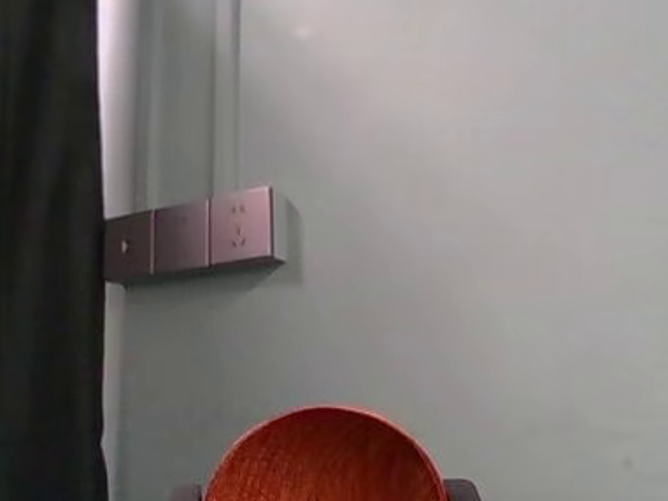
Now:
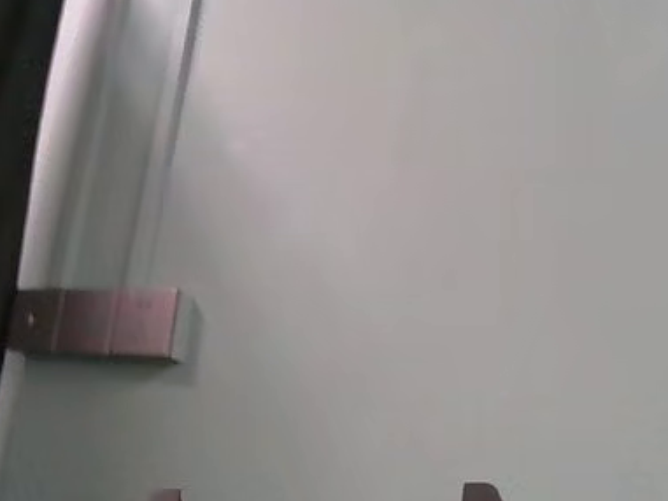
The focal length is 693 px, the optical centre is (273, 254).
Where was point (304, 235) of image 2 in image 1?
[394, 107]
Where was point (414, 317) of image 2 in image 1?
[531, 168]
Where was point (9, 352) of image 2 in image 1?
[108, 285]
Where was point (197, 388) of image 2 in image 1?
[307, 286]
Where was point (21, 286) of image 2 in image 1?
[109, 215]
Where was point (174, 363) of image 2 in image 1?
[279, 263]
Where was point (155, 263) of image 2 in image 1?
[240, 168]
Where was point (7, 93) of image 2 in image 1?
[60, 24]
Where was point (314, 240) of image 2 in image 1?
[407, 110]
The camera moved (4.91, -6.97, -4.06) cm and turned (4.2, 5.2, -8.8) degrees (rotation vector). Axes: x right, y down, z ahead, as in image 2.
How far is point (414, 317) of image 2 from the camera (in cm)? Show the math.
Match in image 1: (531, 168)
Lens distortion: small
With the camera's turn undone = (531, 168) rotated by (-4.2, -5.2, 8.8) degrees = (467, 255)
Shift in y = 255 - 317 = -62 px
Pixels from centre = 255 - 254 = 1 px
Depth = (focal length * move down - pixels from centre * move ahead) / shift = (693 * (-6.97) - 1 * (-4.06)) / (-62) = (-4830.21 - (-4.06)) / (-62) = -4826.15 / (-62) = 77.8 cm
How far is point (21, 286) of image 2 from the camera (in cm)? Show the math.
Match in image 1: (109, 215)
Lens distortion: small
With the camera's turn undone = (109, 215) rotated by (-4.2, -5.2, 8.8) degrees = (46, 235)
Shift in y = 235 - 286 = -51 px
Pixels from centre = 235 - 254 = -19 px
Depth = (focal length * move down - pixels from centre * move ahead) / shift = (693 * (-6.97) - (-19) * (-4.06)) / (-51) = (-4830.21 - 77.14) / (-51) = -4907.35 / (-51) = 96.2 cm
